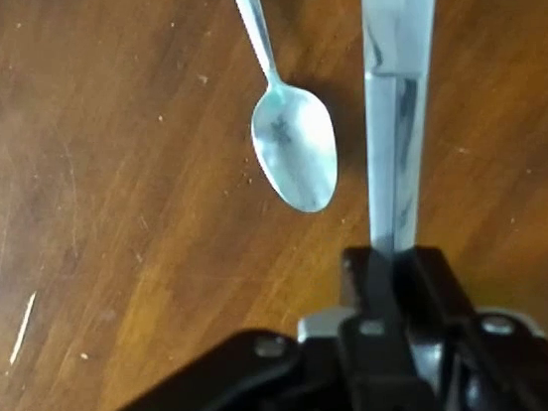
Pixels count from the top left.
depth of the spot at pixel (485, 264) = 331 mm
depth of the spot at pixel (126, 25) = 315 mm
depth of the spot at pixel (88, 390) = 382 mm
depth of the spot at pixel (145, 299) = 359 mm
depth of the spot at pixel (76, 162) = 339 mm
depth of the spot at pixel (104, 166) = 338 mm
